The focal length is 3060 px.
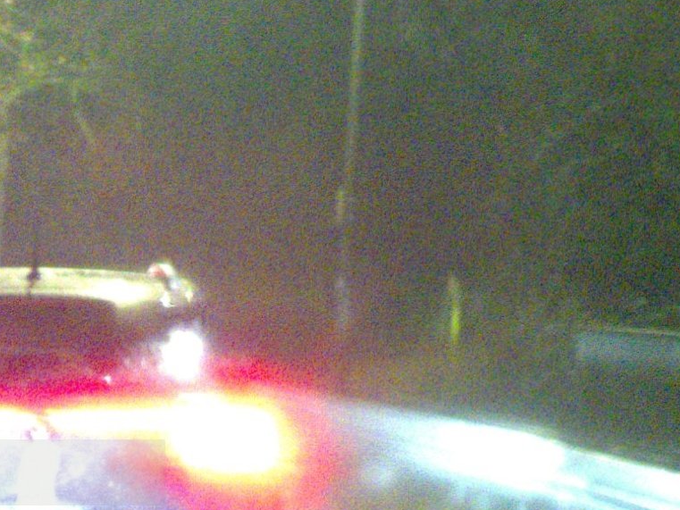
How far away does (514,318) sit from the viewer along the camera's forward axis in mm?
31394

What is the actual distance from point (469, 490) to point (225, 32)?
3569cm

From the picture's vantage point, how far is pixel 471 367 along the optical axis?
107 feet

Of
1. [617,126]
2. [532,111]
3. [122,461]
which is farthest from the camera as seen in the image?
[532,111]

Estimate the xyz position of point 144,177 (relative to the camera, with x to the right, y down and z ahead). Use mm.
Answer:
(-604, -238, 9465)

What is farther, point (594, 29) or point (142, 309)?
point (594, 29)

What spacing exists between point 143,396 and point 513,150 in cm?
2226

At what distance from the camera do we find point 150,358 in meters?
9.65

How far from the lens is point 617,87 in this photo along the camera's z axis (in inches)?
1183

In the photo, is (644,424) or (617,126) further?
(617,126)

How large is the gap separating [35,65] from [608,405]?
16.7m

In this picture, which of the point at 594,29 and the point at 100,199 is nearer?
the point at 100,199

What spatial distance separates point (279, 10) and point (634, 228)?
74.4 feet

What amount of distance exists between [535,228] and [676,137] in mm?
2779

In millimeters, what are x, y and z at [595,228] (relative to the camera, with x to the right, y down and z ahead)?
(2495, -257, 30149)

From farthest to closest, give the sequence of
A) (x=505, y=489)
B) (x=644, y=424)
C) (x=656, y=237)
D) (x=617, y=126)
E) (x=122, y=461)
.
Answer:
(x=656, y=237)
(x=617, y=126)
(x=644, y=424)
(x=505, y=489)
(x=122, y=461)

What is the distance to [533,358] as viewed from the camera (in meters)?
31.6

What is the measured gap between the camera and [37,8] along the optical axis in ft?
128

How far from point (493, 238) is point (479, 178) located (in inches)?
25.5

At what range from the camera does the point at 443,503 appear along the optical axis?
17436mm

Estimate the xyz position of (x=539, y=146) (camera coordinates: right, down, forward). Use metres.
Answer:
(1.77, -0.96, 27.50)

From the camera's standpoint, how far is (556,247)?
30802 mm

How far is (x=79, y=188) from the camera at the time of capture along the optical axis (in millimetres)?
9491
